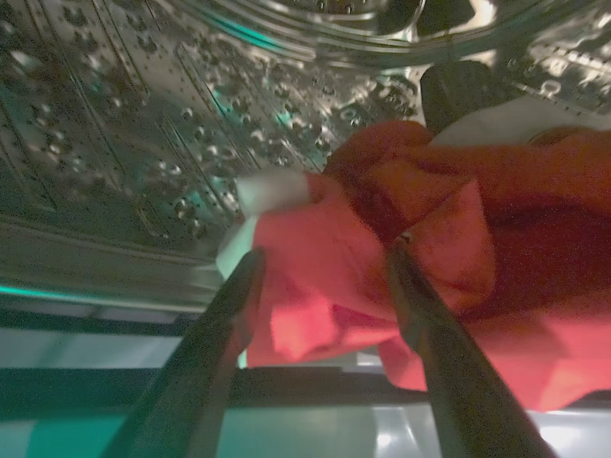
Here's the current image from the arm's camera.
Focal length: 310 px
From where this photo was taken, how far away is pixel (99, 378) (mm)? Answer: That's 128 millimetres.
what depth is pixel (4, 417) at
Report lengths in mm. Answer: 110 millimetres from the camera.
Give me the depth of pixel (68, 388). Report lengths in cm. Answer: Roughly 12.3 centimetres from the viewpoint.
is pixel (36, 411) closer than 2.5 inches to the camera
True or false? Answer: False.
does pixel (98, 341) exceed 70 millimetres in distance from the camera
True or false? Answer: True.
